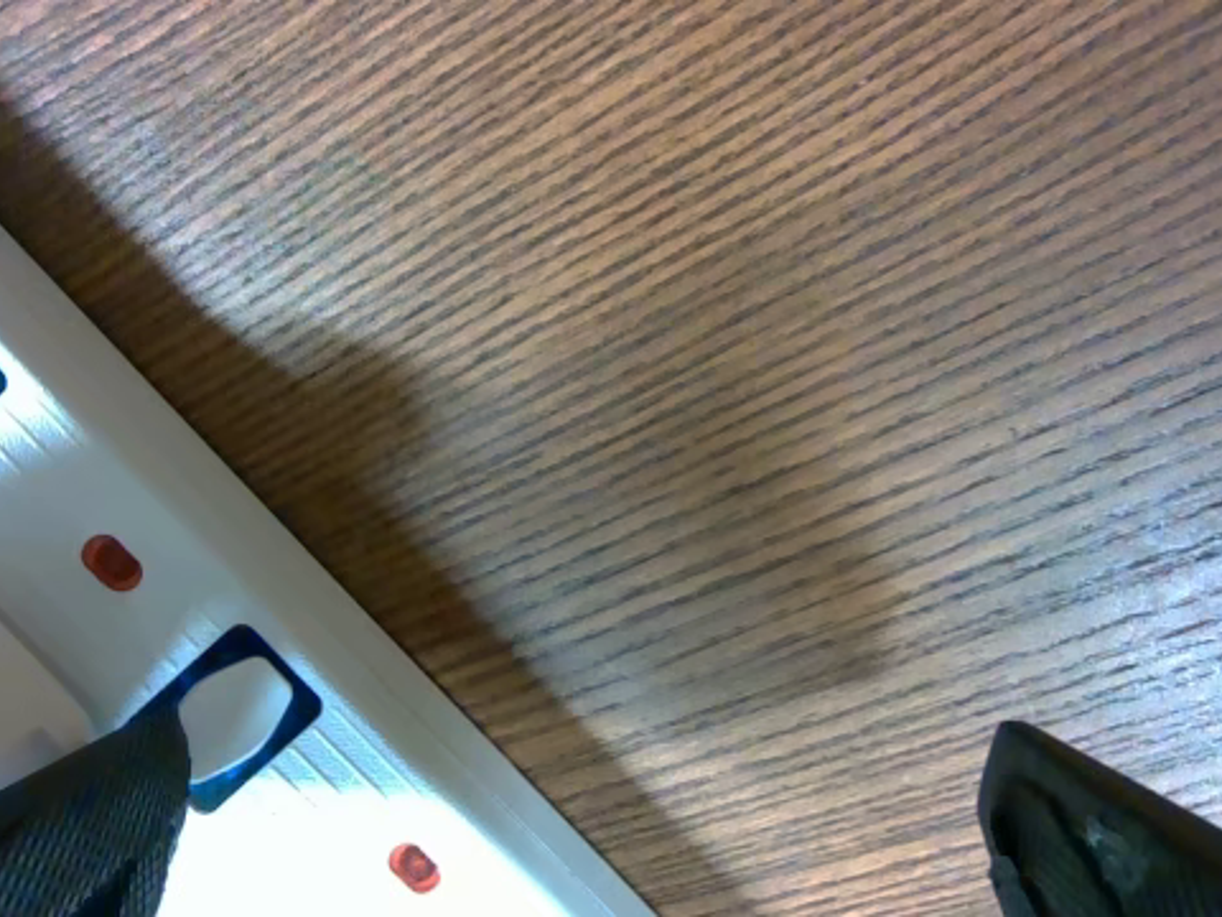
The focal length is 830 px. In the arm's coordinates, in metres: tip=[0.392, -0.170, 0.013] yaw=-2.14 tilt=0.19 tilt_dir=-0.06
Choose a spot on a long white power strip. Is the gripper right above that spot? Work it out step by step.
Long white power strip: pixel (75, 462)
Going straight down, the gripper lands at: (600, 664)
Gap right in the picture ≈ -0.064 m
Gap up in the picture ≈ 0.031 m
Picture right, in the arm's axes = (cos(yaw), sin(yaw)) = (cos(-2.14), sin(-2.14)) = (-0.539, -0.842)
Picture up, in the arm's axes = (-sin(yaw), cos(yaw)) = (0.842, -0.539)
Move = gap right × picture right + gap up × picture up = -0.064 × (-0.539, -0.842) + 0.031 × (0.842, -0.539) = (0.061, 0.037) m
Target = tip + move = (0.392, -0.170) + (0.061, 0.037) = (0.453, -0.133) m
Distance to move = √(0.061² + 0.037²) = 0.071 m
Lined up (within 0.02 m)? 0.071 ≥ 0.02, so no
